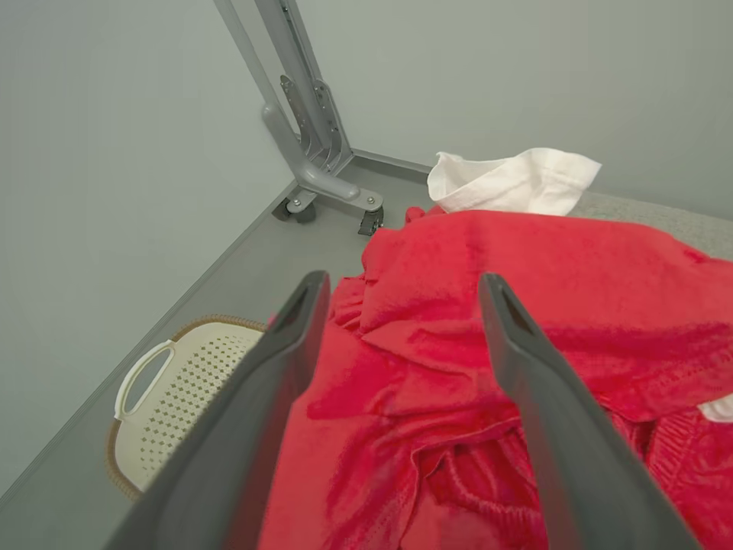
Question: So how far away from us is the cream basket at pixel <155, 412> in this picture?
Answer: 0.543 m

Question: Give me the depth of point <724, 431>.
Answer: 0.138 m

Question: I'd like the distance from the camera to point <3, 528>.
Answer: 0.528 m

Question: I want to know how far the cream basket at pixel <155, 412> is from point <3, 528>.
Answer: 0.270 m

Question: Point <238, 150> closer than point <42, 117>? (Y/N)
Answer: N

Question: Point <672, 290> or point <269, 97>: which one is nearer the camera?
Answer: Point <672, 290>

Question: For this image, is point <224, 73> less than 1 m away from the camera? (Y/N)
Answer: Y

Question: Could you tell me how far apart point <224, 73> and point <269, 97> really are?
Answer: 0.096 m

